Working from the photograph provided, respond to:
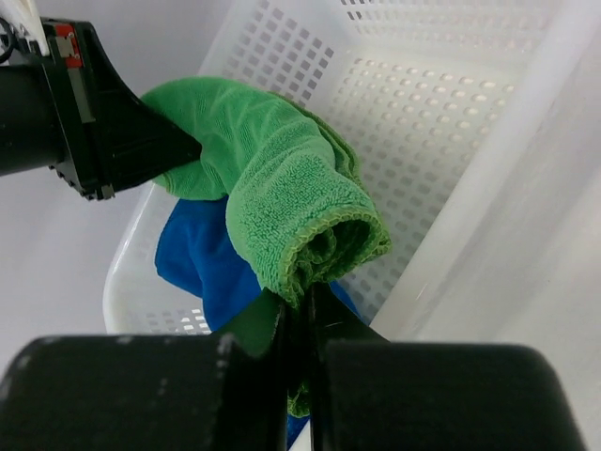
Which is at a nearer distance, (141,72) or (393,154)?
(393,154)

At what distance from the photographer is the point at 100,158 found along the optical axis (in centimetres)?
21.9

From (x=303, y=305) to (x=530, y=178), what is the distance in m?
0.169

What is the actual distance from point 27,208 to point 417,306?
352 millimetres

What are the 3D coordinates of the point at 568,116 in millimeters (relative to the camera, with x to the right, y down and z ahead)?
(146, -62, 201)

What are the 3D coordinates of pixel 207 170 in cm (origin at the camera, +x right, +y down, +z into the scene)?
(-7.4, -4.4, 28.0)

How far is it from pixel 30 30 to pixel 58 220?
216 mm

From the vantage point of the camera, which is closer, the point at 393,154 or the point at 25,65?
the point at 25,65

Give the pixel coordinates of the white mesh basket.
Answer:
(423, 103)

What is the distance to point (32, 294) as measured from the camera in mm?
377

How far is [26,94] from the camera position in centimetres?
19.1

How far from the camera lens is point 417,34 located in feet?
0.892

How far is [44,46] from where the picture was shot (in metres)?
0.184

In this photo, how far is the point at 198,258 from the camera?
0.297 m

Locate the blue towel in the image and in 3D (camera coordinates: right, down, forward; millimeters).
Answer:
(201,259), at (-83, 25, 294)

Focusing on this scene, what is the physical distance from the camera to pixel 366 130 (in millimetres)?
301

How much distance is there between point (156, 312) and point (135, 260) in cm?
6.3

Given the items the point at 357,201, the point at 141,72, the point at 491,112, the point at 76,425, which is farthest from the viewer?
the point at 141,72

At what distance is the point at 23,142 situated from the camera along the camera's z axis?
192 mm
